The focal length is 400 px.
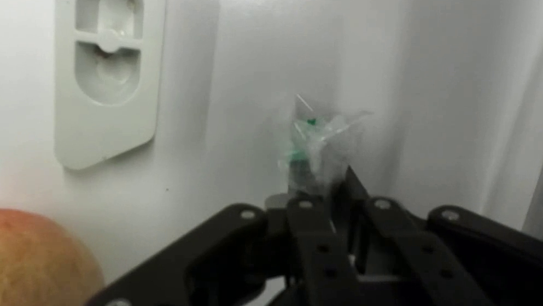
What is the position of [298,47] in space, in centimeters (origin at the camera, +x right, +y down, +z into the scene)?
(1.1, -4.2, 16.3)

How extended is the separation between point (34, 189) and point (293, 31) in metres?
0.122

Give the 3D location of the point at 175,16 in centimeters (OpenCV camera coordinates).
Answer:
(-3.6, -5.1, 15.0)

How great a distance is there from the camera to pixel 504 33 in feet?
0.591

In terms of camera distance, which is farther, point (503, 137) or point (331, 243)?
point (503, 137)

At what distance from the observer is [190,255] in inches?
3.87

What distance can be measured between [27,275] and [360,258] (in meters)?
0.105

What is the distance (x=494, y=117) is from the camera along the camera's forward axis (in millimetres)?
192

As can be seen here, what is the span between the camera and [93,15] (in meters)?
0.134

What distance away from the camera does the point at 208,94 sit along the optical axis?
0.161 meters

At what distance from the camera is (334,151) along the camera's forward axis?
14.7 cm

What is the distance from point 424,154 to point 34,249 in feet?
0.539

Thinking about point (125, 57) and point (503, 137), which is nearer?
point (125, 57)

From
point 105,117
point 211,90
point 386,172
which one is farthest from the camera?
point 386,172

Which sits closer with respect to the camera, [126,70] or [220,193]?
[126,70]

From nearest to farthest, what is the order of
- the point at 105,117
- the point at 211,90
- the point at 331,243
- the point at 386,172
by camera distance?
1. the point at 331,243
2. the point at 105,117
3. the point at 211,90
4. the point at 386,172

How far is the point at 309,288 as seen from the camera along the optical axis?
0.270 ft

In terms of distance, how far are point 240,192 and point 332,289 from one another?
9.9cm

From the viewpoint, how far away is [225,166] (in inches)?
6.76

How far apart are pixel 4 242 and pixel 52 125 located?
49 millimetres

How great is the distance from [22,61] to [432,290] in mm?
150

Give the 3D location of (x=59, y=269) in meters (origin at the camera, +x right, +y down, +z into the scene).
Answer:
(-0.070, 0.038, 0.127)

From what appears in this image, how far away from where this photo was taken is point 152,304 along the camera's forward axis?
3.25 inches
